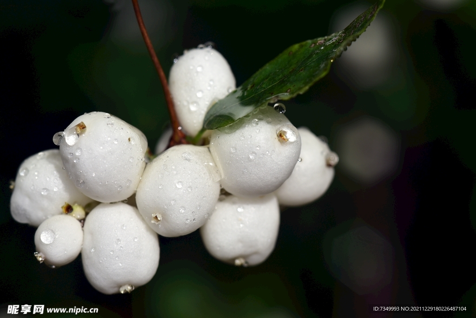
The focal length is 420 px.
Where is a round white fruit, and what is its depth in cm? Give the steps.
Location: (103, 156)
Opposite edges: (77, 118), (130, 195)
Apparent span = √((130 - 77)² + (195 - 118)²) = 93 px
True span ≈ 1.2 cm
Distance from the camera = focal length × true span / apparent span = 420 × 1.2 / 93 = 5.4 cm
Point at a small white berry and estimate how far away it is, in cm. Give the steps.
Location: (118, 249)
Opposite edges: (111, 203), (125, 291)
Apparent span = √((125 - 111)² + (291 - 203)²) = 89 px
True span ≈ 1.2 cm
Distance from the camera = focal length × true span / apparent span = 420 × 1.2 / 89 = 5.7 cm
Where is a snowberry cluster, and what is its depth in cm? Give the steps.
Location: (170, 186)
Opposite edges: (15, 219), (327, 145)
Apparent span = √((327 - 15)² + (219 - 145)²) = 321 px
True span ≈ 4.2 cm
Distance from the camera = focal length × true span / apparent span = 420 × 4.2 / 321 = 5.5 cm
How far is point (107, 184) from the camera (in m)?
0.052
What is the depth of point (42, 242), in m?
0.054
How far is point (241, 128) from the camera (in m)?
0.053
